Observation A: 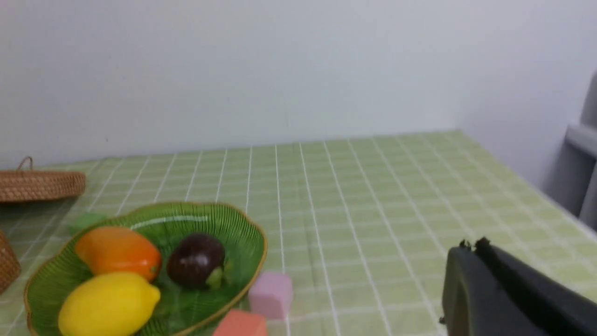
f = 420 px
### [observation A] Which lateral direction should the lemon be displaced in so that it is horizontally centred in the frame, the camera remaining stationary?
right

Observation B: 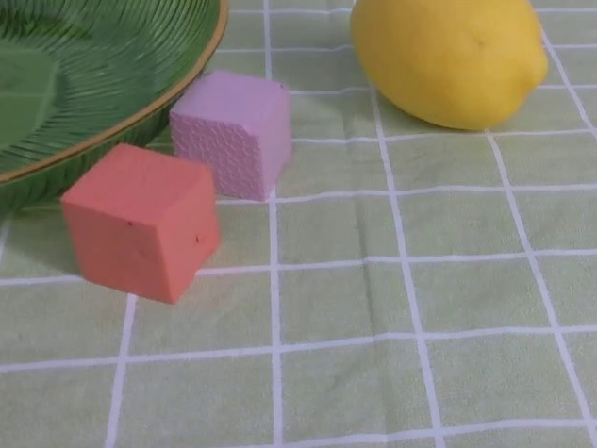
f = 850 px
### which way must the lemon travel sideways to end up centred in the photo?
left

